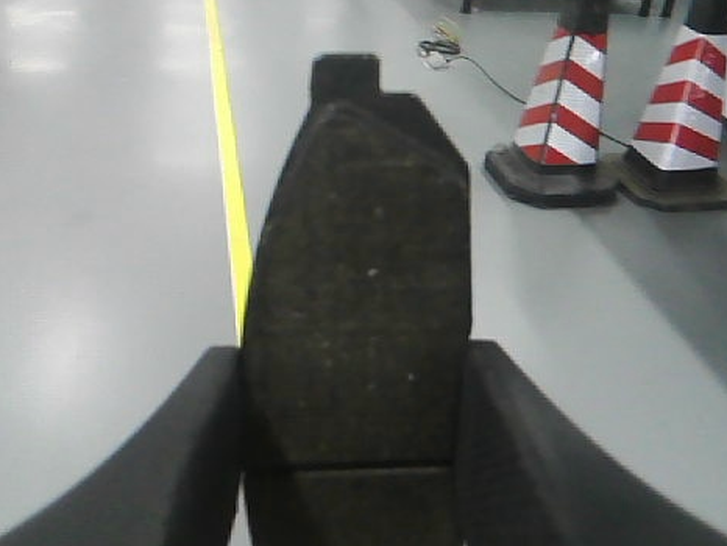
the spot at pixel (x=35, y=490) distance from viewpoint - 133 centimetres
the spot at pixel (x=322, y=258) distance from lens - 13 centimetres
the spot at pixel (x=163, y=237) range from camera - 199 centimetres
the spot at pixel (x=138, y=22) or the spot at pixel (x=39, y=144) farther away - the spot at pixel (x=138, y=22)
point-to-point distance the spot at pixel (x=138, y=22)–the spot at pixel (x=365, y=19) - 113 centimetres
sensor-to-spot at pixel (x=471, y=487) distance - 12 centimetres
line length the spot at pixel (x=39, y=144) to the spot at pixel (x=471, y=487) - 253 centimetres
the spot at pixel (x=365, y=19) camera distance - 384 centimetres
